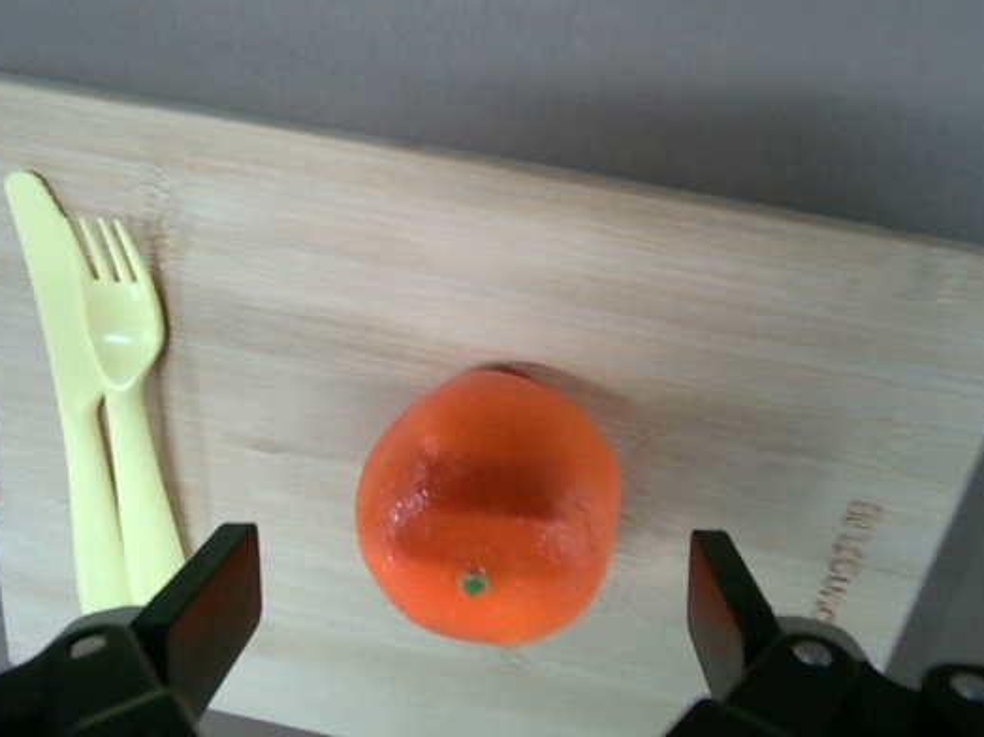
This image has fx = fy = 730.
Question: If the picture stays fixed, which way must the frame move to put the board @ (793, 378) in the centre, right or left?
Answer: right

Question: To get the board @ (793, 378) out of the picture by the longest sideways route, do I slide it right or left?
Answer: left

